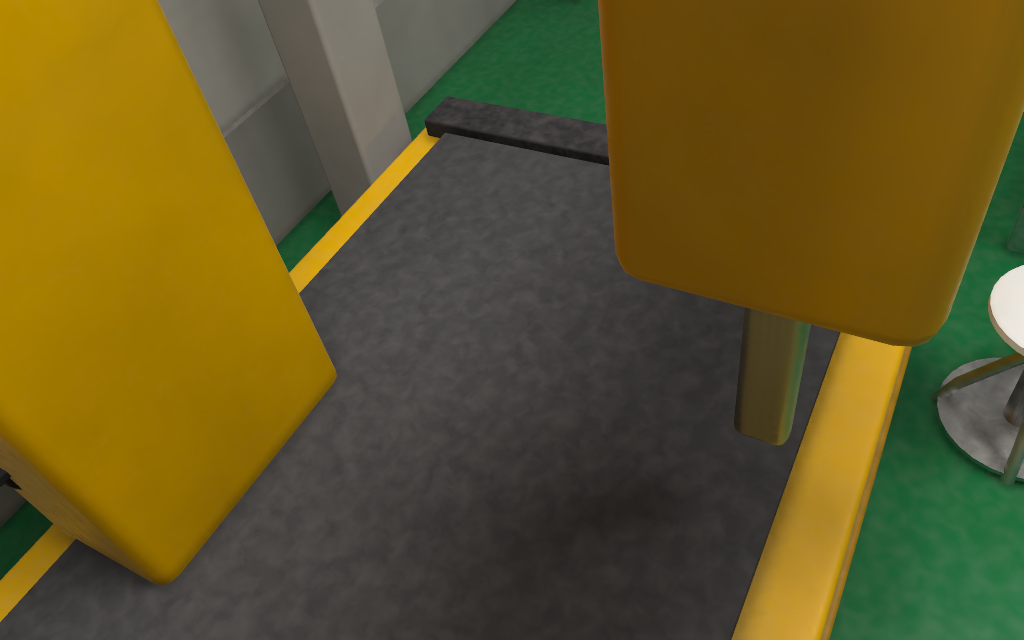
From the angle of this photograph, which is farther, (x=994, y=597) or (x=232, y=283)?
(x=994, y=597)

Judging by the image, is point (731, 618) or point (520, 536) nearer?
point (731, 618)

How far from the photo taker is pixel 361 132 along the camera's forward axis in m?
2.807

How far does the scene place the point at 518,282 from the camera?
2.231m

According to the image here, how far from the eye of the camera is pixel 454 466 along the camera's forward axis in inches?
73.08

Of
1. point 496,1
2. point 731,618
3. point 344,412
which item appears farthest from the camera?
point 496,1

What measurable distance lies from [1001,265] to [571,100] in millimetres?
1964

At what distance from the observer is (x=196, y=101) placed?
147.9 cm

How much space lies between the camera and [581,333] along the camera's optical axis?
6.800 feet

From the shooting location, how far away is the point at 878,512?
7.438 ft

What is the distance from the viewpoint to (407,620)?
64.00 inches

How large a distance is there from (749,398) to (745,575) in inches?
15.96

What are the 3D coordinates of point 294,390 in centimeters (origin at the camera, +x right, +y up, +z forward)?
(-52.2, -16.9, 194.9)

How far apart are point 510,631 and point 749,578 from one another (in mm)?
477

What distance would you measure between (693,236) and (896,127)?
29.0cm

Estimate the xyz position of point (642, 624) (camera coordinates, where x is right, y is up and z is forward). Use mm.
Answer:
(249, -582, 1553)

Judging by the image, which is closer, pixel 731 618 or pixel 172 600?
pixel 731 618

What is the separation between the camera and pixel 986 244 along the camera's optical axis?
288.0 cm

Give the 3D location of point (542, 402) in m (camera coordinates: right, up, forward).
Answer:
(0.073, -0.197, 1.943)

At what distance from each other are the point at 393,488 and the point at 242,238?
0.642 m

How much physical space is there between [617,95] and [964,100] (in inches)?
14.12

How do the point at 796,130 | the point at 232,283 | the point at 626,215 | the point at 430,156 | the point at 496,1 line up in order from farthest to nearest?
the point at 496,1
the point at 430,156
the point at 232,283
the point at 626,215
the point at 796,130

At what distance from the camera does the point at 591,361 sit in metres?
2.006
